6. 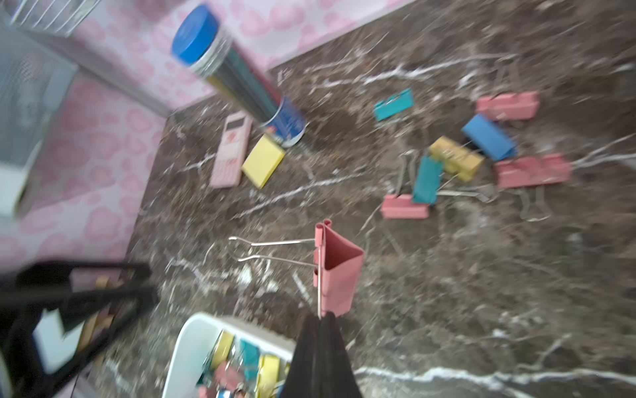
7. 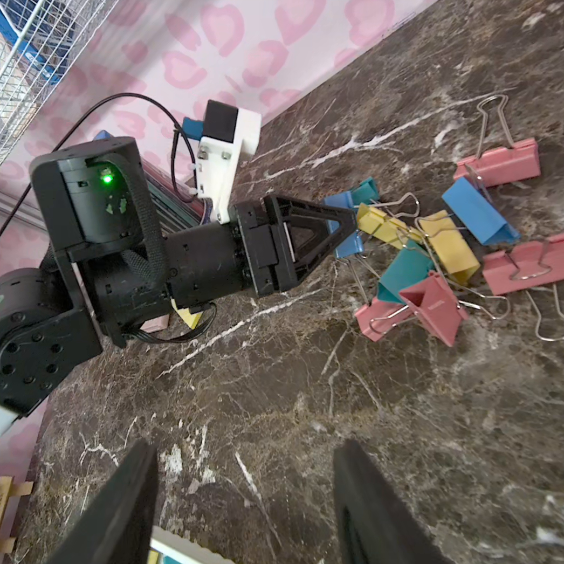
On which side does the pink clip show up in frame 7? right
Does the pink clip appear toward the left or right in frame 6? right
